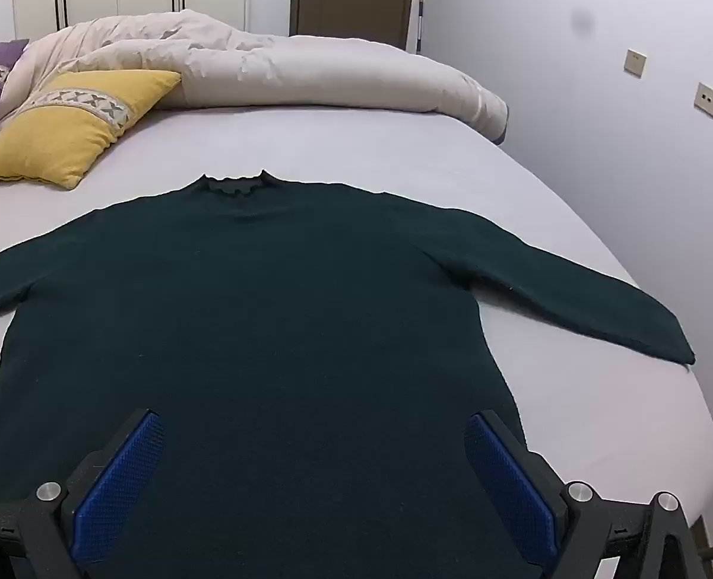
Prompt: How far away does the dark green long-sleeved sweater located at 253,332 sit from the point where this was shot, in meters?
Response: 0.31

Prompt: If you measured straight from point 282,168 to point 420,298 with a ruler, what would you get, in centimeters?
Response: 34

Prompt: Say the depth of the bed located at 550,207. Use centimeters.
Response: 57

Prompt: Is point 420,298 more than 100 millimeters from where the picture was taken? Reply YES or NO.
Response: YES

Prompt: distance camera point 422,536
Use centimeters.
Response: 20

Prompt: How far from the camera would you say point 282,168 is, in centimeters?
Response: 56

